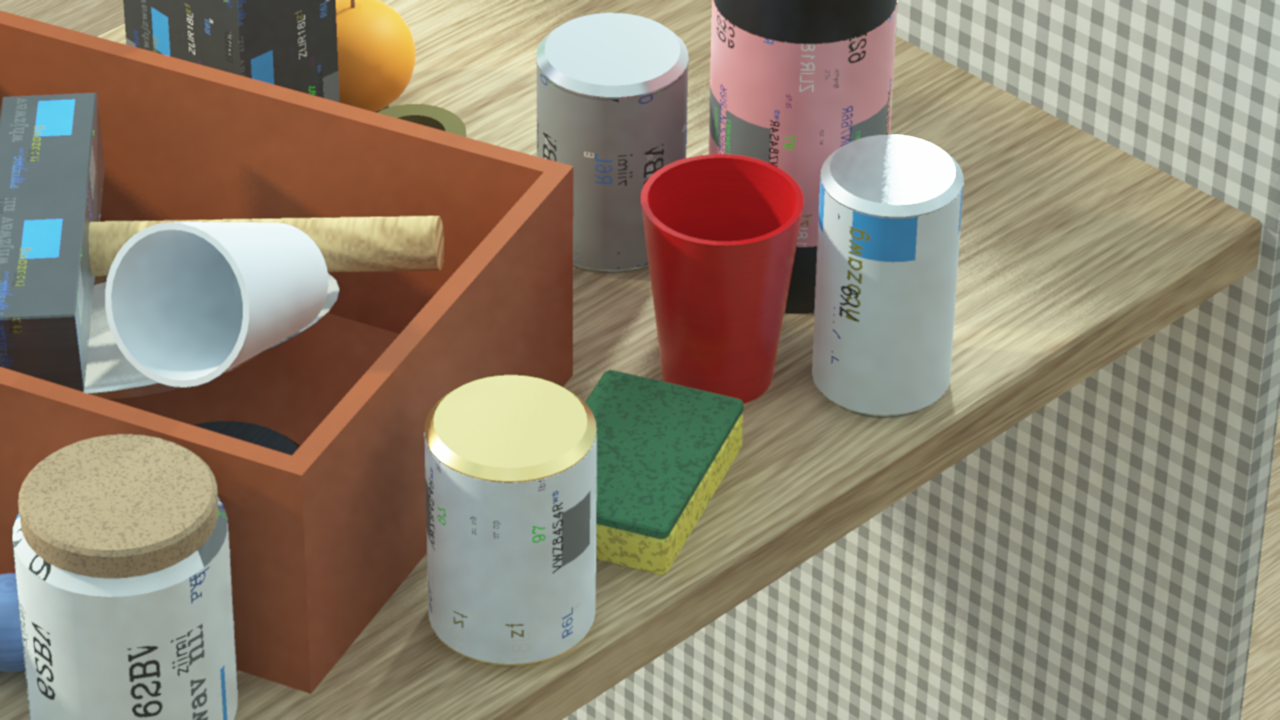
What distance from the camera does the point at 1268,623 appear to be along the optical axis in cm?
337.8

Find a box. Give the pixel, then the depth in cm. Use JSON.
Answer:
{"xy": [48, 233], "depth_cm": 197.2}

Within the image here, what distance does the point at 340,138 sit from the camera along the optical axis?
2049 millimetres

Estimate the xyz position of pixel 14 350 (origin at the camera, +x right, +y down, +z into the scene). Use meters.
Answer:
(-0.277, -0.004, 1.928)

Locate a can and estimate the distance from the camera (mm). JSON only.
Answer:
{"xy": [511, 520], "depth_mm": 1853}

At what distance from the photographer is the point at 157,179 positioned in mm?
2116

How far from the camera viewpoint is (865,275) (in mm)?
2005

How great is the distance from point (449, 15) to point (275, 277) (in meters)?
0.466

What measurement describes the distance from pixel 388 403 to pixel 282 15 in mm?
326

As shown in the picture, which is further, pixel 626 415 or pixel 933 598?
pixel 933 598

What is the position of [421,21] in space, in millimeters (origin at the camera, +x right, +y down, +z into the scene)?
(-117, -182, 2338)

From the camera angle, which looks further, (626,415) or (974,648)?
(974,648)

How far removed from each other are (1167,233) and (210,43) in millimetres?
487

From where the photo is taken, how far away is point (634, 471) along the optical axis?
6.483 feet

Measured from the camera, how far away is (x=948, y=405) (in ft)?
6.774

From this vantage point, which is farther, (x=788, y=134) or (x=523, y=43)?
(x=523, y=43)

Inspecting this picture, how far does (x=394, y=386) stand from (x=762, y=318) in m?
0.222

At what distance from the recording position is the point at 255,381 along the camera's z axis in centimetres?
206.9

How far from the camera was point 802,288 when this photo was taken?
211.4cm
